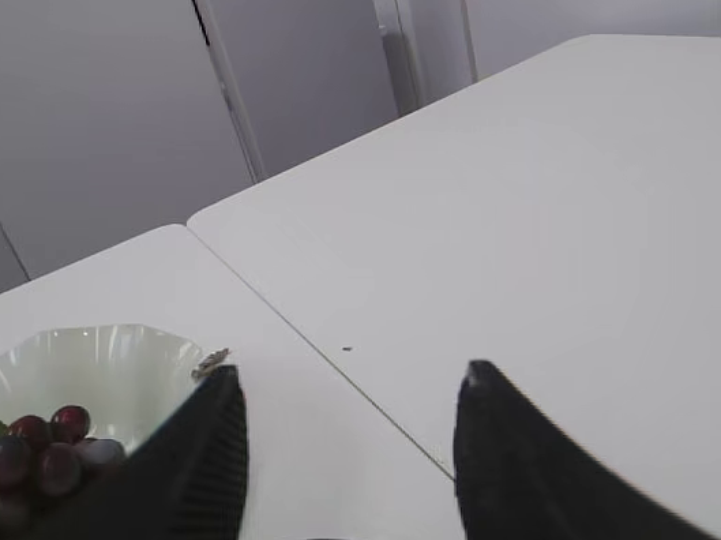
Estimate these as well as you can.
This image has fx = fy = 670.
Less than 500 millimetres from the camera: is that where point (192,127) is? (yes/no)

no

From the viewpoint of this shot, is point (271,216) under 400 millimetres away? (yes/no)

no

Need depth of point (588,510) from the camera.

75 millimetres

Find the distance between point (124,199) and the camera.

1120 millimetres

